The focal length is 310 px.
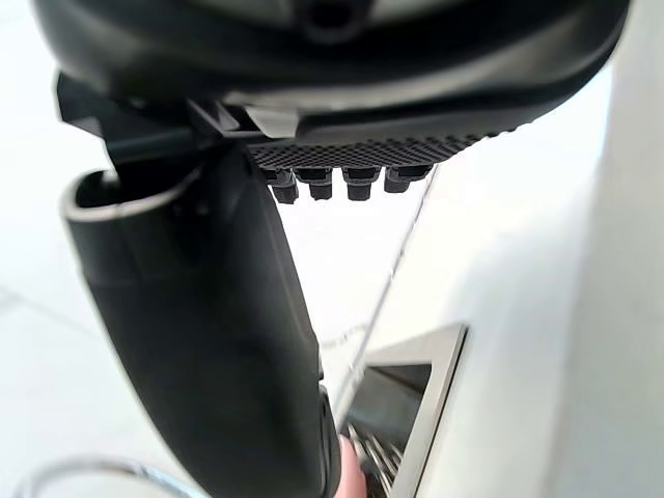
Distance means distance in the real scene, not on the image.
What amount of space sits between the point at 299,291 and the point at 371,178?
5.9 cm

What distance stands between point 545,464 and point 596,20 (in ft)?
0.307

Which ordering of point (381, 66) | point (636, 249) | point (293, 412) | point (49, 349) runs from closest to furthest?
1. point (381, 66)
2. point (293, 412)
3. point (636, 249)
4. point (49, 349)

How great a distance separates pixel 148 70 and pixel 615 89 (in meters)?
0.168

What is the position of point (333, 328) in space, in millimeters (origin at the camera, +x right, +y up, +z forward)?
(-7, -150, 621)

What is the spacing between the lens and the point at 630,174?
101 mm

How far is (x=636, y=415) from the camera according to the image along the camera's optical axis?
6.9 cm

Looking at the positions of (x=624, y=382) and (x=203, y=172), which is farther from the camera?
(x=624, y=382)

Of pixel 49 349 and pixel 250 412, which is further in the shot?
pixel 49 349

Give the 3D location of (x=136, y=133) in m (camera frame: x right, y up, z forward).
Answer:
(-0.031, 0.018, 0.048)

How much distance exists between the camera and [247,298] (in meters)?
0.054

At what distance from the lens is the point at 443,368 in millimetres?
147

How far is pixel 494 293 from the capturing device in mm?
144

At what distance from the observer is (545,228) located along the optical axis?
0.418 ft

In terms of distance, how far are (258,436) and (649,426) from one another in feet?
0.280

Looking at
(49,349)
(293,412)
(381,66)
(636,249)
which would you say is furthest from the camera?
(49,349)

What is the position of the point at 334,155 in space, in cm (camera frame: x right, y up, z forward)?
(-0.1, 2.4, 7.6)

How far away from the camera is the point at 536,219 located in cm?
13.9

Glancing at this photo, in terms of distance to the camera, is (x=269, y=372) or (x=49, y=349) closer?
(x=269, y=372)

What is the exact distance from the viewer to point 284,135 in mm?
62

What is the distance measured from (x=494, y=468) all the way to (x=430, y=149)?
0.303 feet

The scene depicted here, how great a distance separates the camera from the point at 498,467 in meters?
0.090
